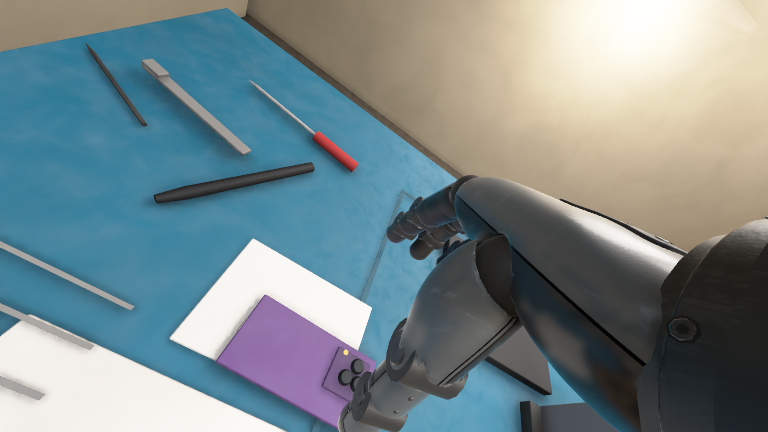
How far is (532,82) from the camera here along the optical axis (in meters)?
1.76

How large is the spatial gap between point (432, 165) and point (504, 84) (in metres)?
1.48

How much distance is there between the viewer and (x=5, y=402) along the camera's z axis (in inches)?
7.67

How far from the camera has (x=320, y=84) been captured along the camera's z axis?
0.62 meters

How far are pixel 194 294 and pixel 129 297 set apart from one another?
1.98 inches

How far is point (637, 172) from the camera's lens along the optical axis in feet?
6.39

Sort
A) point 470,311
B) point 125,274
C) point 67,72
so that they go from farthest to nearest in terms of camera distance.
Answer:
point 67,72 → point 125,274 → point 470,311

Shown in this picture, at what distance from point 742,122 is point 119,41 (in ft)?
8.96

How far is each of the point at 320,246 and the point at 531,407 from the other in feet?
1.28

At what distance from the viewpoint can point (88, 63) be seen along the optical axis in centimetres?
36.4

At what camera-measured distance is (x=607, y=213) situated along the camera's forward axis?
220.4 cm

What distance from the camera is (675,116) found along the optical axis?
168.3 centimetres

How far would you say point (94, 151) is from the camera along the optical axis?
0.31 meters

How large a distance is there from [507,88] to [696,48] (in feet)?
2.96

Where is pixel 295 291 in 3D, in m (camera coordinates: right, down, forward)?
(-0.107, 0.091, 0.342)

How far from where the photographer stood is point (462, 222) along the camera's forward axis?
0.373 ft

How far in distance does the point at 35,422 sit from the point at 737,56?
258.9 cm

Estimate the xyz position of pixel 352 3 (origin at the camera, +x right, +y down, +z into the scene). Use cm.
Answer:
(-19.4, -130.7, 174.1)

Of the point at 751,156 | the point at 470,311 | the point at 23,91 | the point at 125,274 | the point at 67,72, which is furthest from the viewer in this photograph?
the point at 751,156

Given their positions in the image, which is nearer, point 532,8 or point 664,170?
point 532,8

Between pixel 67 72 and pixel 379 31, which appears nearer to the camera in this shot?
pixel 67 72

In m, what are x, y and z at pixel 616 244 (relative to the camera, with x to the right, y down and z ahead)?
(0.050, 0.006, 0.061)

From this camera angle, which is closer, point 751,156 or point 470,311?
point 470,311
